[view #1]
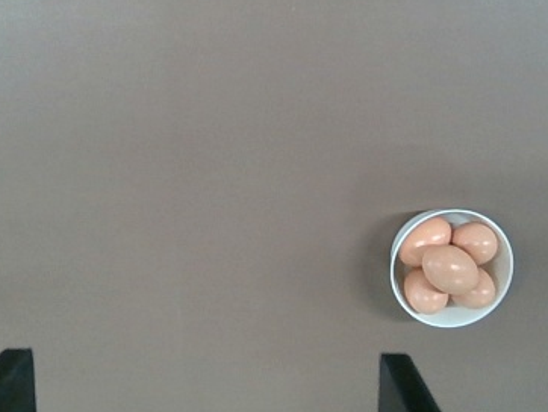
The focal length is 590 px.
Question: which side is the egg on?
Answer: Right

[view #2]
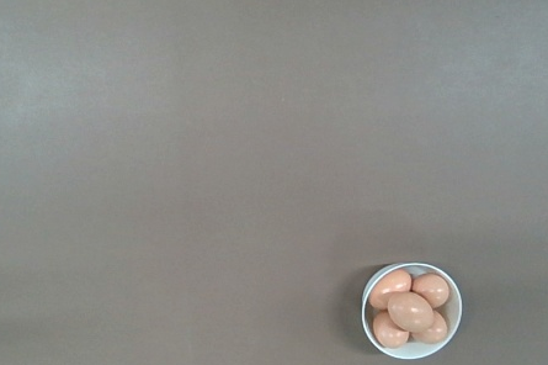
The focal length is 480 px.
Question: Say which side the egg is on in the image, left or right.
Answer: Right

